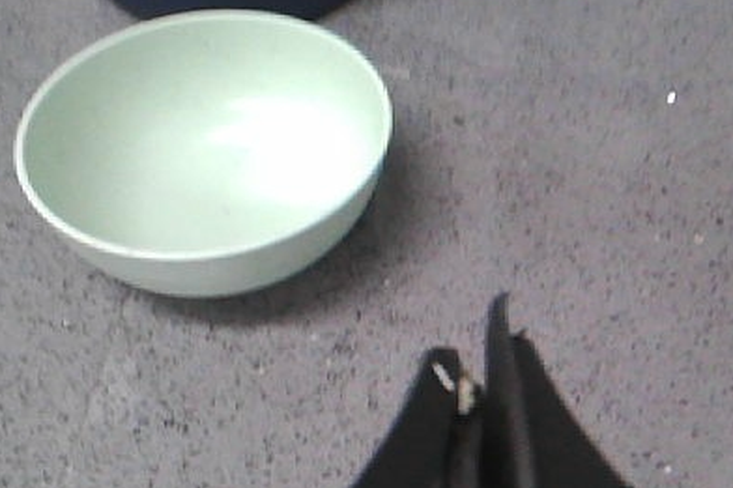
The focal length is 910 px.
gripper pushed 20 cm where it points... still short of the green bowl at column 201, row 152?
yes

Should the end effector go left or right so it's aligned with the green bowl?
left

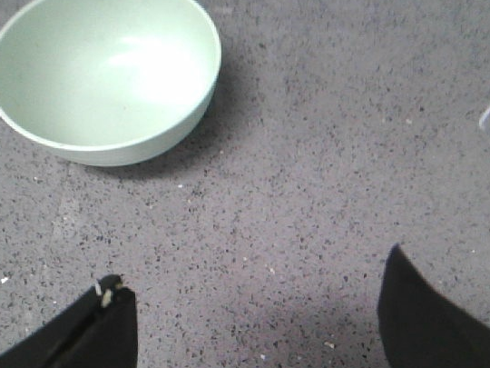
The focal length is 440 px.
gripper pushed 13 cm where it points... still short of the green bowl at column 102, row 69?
yes

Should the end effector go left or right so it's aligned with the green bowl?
left

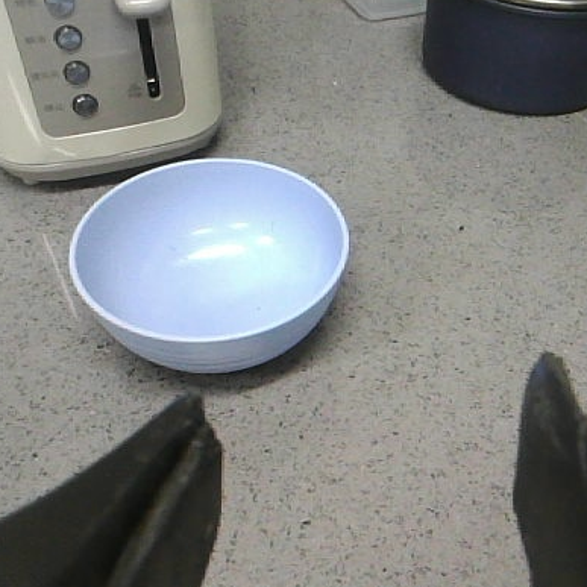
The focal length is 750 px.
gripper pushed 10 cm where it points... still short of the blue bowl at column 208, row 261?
yes

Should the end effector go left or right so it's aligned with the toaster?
left

